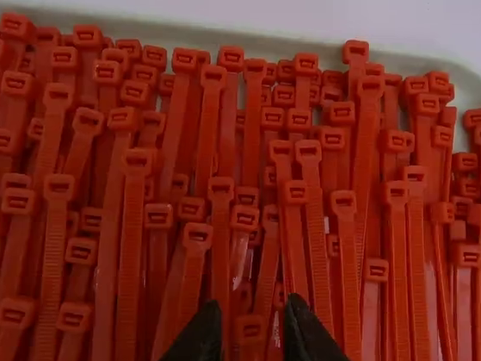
(1) What's the sideways correction so the jaws line up with the tray near (465, 68)? No need to be exact. Reply in plain English.
Solution: Roughly 0.09 metres to the right for the tray near (465, 68).
(2) What's the approach distance from the fingertips to the tray near (465, 68)? No need to be exact. Reply in plain English.
Solution: It's 0.08 metres.
